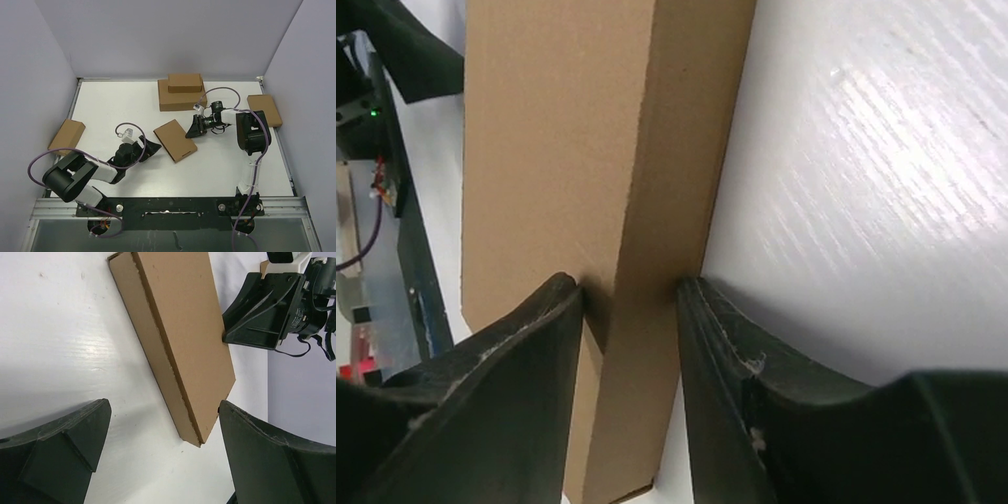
quick check: the box near 579,106 left or right of the tool tip left
Along the tool's pointing axis, how far past the tip is the box near 579,106 (cm)? 3.3
